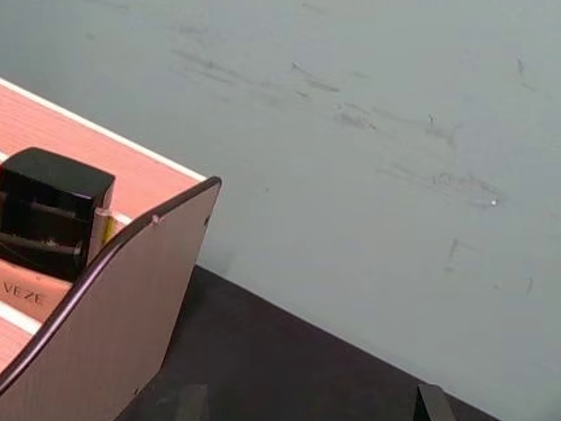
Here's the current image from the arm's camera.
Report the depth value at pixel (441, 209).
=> around 15.1 in
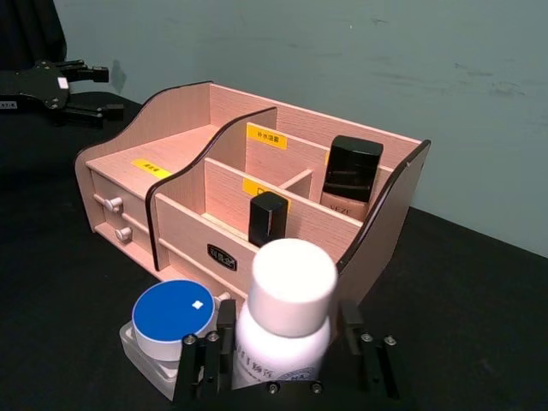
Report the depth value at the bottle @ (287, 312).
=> around 4.9 in
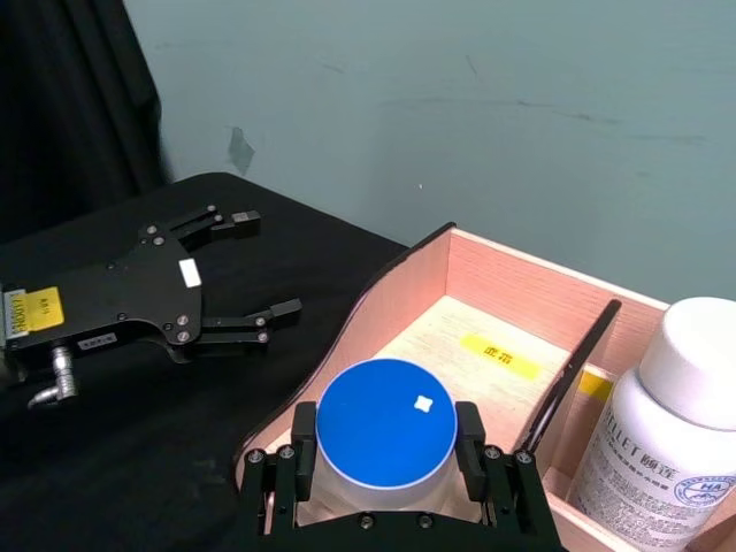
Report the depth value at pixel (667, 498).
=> around 5.9 in
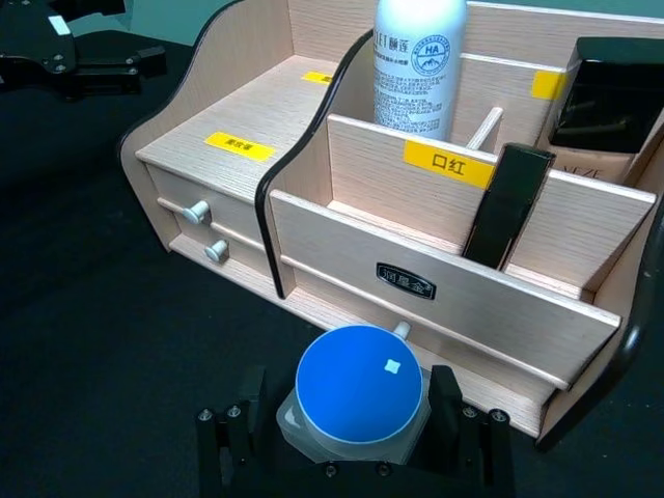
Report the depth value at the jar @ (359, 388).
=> around 6.6 in
